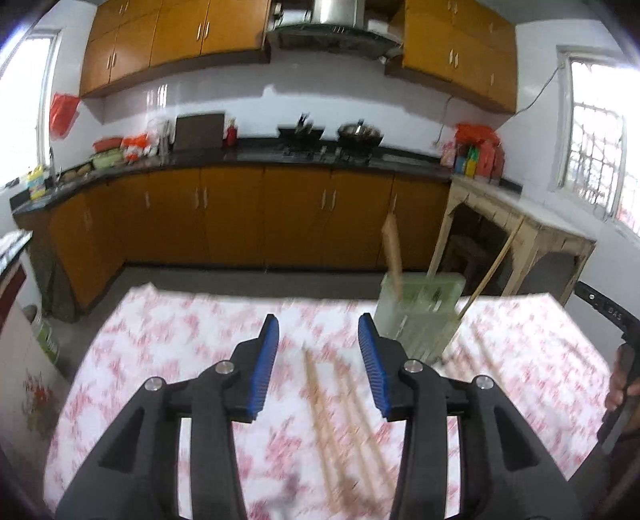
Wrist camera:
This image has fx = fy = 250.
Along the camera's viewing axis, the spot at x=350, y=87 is 155 cm out.
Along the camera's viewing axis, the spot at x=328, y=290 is 155 cm out.
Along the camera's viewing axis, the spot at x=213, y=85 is 143 cm out.
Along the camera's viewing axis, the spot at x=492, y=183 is 163 cm out.
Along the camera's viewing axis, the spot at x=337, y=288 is 159 cm out.
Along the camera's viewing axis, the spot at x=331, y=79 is 150 cm out.
